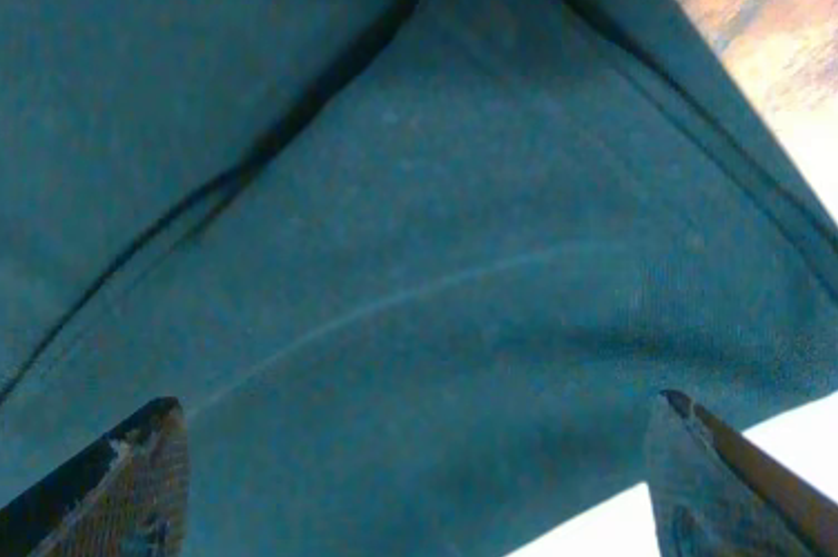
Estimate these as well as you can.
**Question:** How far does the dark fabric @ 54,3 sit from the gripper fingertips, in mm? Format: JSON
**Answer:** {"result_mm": 170}

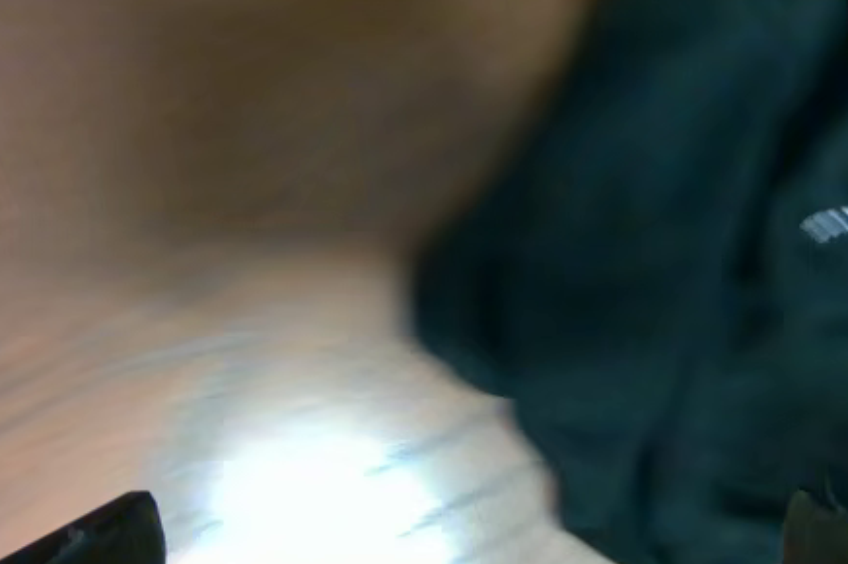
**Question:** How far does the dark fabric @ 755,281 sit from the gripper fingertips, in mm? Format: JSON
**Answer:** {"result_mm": 146}

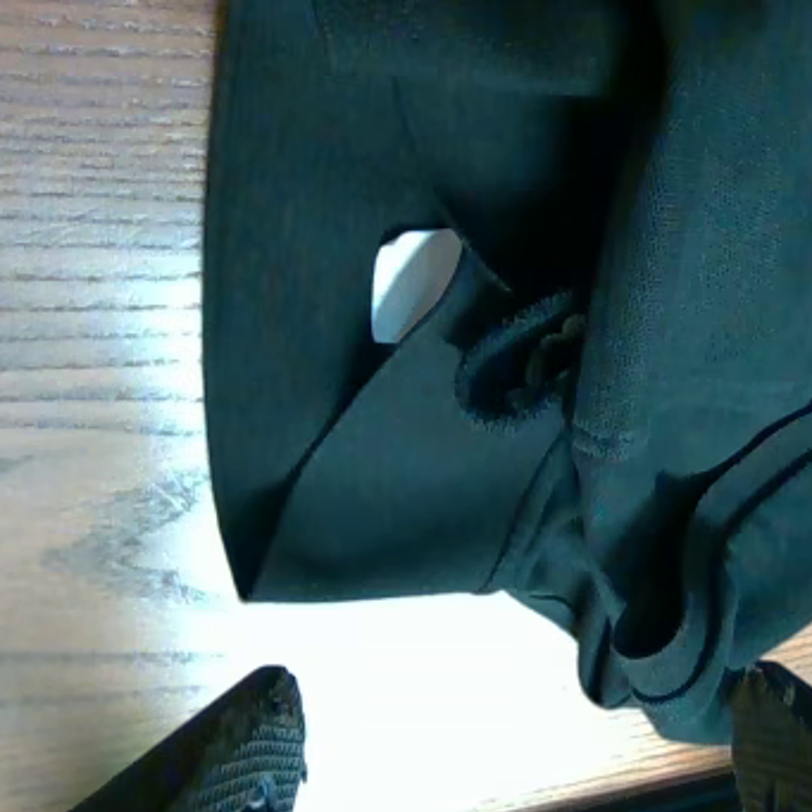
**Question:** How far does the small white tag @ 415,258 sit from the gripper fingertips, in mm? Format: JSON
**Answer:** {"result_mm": 122}

